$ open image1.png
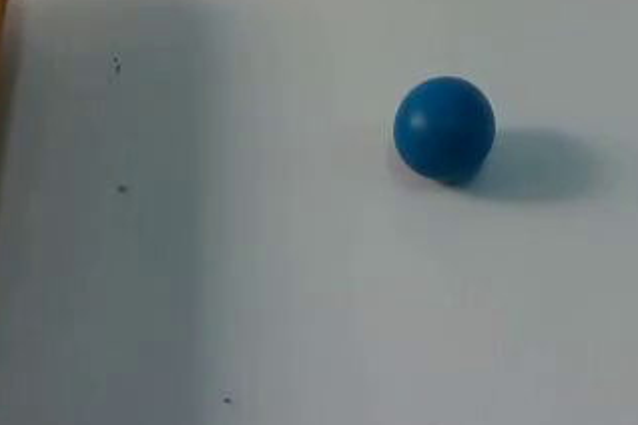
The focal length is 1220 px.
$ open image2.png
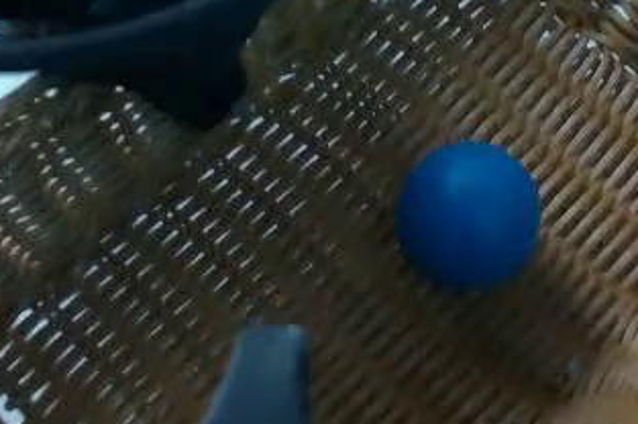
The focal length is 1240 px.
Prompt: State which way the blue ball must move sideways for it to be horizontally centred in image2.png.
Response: Left

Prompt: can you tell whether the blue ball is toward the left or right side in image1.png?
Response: Right

